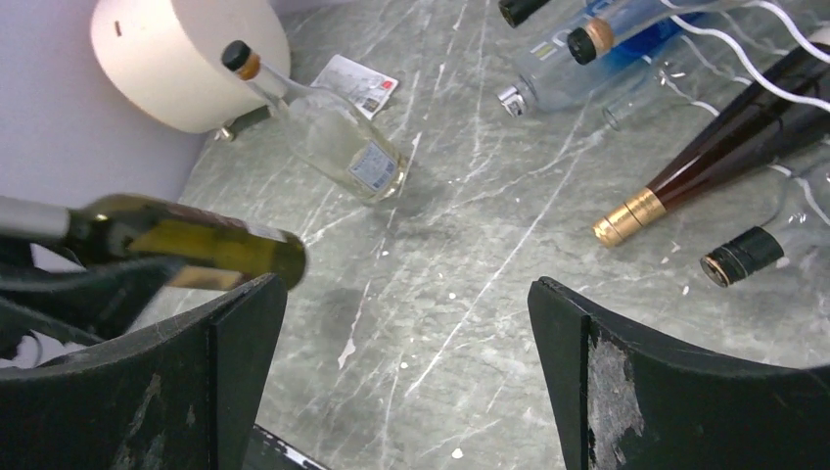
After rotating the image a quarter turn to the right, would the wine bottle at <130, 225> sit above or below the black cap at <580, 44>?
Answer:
Above
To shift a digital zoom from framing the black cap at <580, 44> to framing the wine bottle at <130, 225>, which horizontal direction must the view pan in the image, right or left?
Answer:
Left
